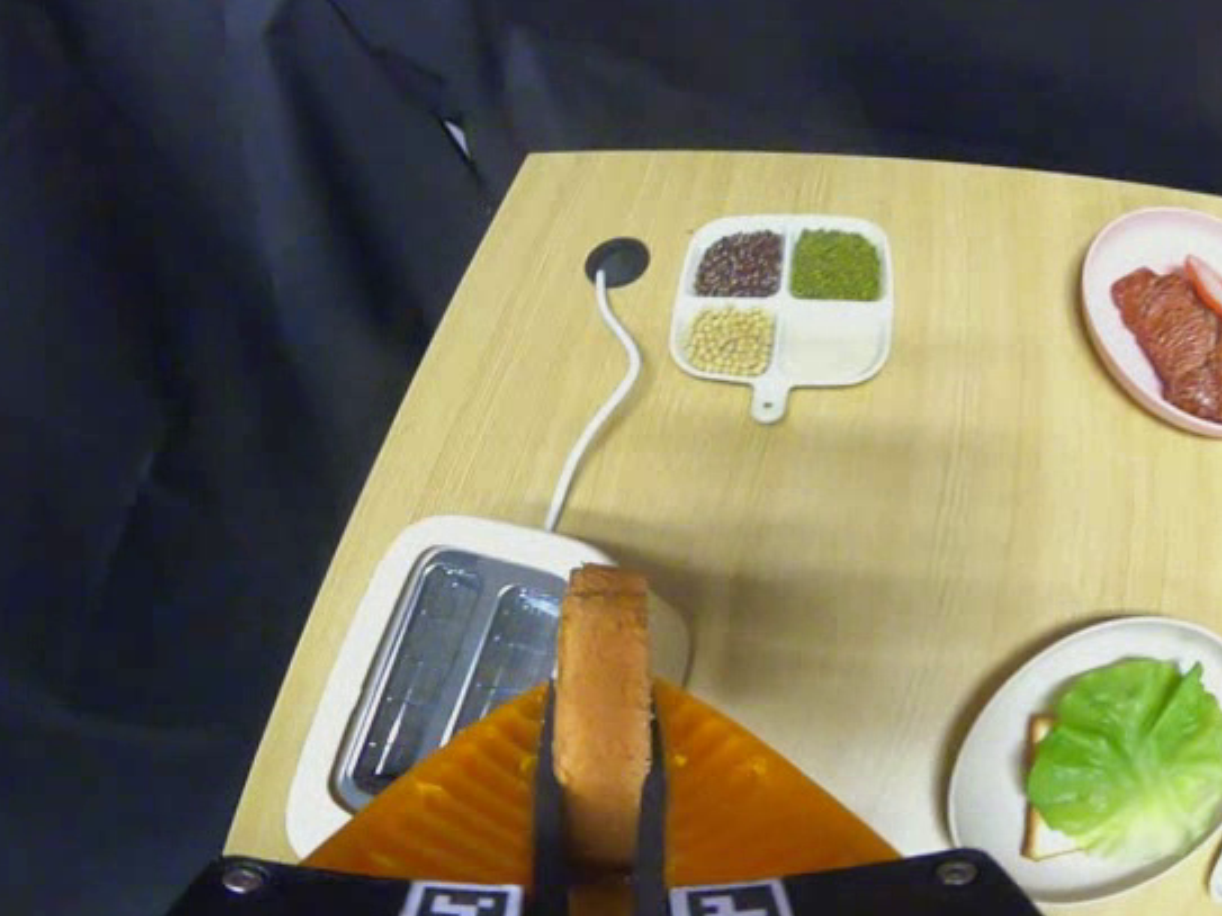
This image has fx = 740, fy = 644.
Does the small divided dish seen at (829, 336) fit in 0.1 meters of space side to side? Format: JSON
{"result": false}
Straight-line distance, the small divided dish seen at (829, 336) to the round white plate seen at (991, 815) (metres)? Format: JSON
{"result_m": 0.368}
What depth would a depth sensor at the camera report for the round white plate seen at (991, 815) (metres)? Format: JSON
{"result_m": 0.297}
